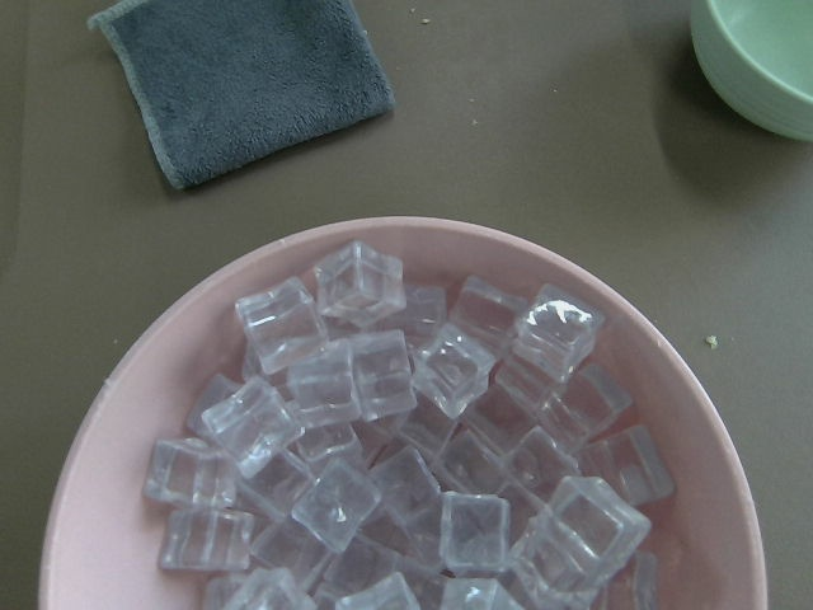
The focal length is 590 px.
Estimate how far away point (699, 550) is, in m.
0.183
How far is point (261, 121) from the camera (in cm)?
29.7
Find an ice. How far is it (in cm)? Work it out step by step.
Pixel: (193, 473)
Edge pixels: (149, 472), (236, 472)
Apparent size = 236 - 149 = 87 px
Real size ≈ 2.8 cm
Distance = focal length · real size / apparent size = 590 · 2.8 / 87 = 19.0 cm
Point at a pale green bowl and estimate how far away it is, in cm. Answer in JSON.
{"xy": [743, 73], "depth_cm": 25.0}
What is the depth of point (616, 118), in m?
0.306
